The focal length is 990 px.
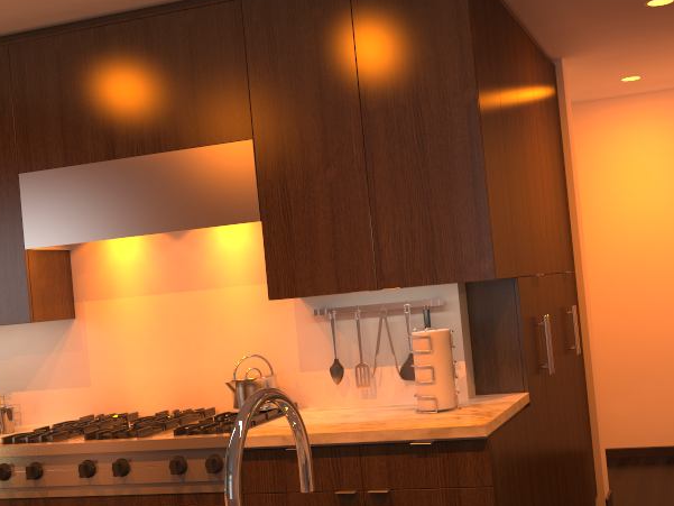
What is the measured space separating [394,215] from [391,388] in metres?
0.75

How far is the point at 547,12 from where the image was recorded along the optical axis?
4622 mm

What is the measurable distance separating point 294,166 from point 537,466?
1.52m

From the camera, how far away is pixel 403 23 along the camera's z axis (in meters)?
3.63

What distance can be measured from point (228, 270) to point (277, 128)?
0.72 meters

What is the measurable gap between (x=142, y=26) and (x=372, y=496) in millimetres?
2058

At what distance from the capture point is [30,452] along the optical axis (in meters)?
3.75

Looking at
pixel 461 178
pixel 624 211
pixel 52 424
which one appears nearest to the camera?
pixel 461 178

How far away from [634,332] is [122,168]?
4.31 m

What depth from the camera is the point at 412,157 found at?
3.62 metres

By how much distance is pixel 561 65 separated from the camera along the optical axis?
5.63 metres

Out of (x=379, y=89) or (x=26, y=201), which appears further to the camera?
(x=26, y=201)

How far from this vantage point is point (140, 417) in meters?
4.10

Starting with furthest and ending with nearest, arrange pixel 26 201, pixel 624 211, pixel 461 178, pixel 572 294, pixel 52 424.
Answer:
pixel 624 211 > pixel 572 294 > pixel 52 424 > pixel 26 201 > pixel 461 178

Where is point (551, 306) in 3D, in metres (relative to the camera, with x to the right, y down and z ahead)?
(1.01, 0.25, 4.63)

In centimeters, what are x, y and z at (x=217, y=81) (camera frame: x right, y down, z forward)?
(-46, -67, 390)

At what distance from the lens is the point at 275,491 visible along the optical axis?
3.43 meters

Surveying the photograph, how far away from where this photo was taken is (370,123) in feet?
12.1

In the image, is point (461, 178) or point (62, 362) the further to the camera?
point (62, 362)

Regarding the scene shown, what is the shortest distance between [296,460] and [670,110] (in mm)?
4650

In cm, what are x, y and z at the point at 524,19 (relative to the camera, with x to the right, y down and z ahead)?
(89, -111, 471)

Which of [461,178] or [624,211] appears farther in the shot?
[624,211]

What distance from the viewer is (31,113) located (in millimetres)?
4208
